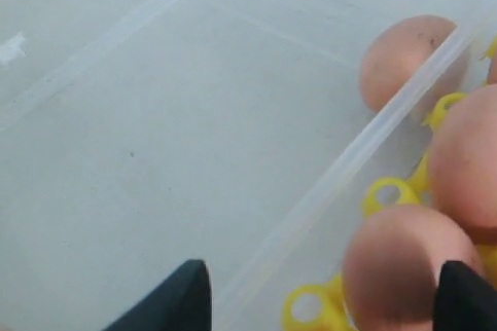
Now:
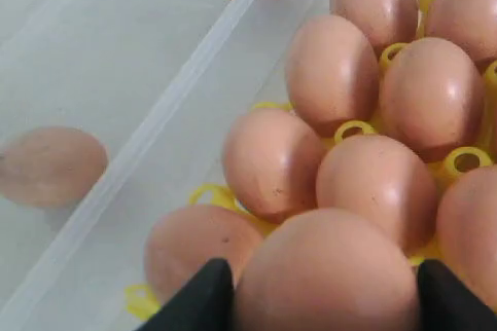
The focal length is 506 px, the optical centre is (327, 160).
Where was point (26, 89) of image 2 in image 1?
[89, 86]
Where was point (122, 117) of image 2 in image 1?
[195, 144]
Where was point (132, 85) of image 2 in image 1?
[210, 106]
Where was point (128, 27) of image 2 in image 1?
[213, 34]
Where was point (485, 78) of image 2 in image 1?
out of view
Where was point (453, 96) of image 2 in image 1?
out of view
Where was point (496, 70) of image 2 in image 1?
out of view
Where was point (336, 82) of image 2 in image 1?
out of view
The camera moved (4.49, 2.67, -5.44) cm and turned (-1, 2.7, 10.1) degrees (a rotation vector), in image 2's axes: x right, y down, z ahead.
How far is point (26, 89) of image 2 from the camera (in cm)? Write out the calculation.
In image 1: (89, 86)
Lens distortion: small
Corrected for the turn = (89, 86) rotated by (1, -2.7, -10.1) degrees = (48, 121)
Shift in y = 121 - 89 = 32 px
Pixels from centre = 121 - 160 = -39 px
Depth = (focal length * move down - pixels from centre * move ahead) / shift = (506 * 2.67 - (-39) * (-5.44)) / 32 = (1351.02 - 212.16) / 32 = 1138.86 / 32 = 35.6 cm
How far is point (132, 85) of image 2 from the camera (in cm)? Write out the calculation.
In image 1: (210, 106)
Lens distortion: small
Corrected for the turn = (210, 106) rotated by (1, -2.7, -10.1) degrees = (176, 120)
Shift in x = 176 - 132 = 44 px
Pixels from centre = 176 - 327 = -151 px
Depth = (focal length * move right - pixels from centre * move ahead) / shift = (506 * 4.49 - (-151) * (-5.44)) / 44 = (2271.94 - 821.44) / 44 = 1450.5 / 44 = 33.0 cm
